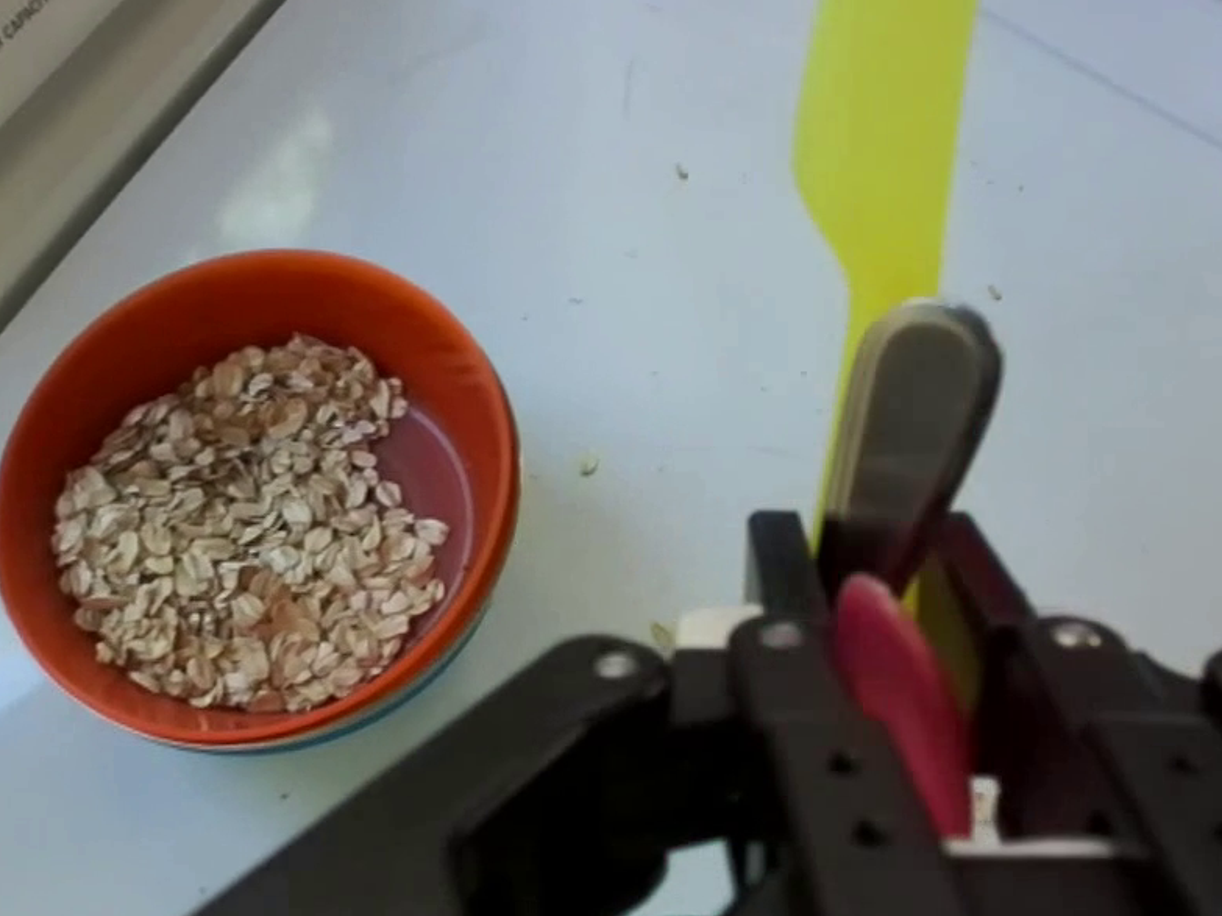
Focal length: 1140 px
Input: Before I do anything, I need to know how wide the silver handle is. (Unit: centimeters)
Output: 1.8 cm
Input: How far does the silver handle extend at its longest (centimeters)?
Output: 3.8 cm
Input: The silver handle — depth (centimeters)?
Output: 14.9 cm
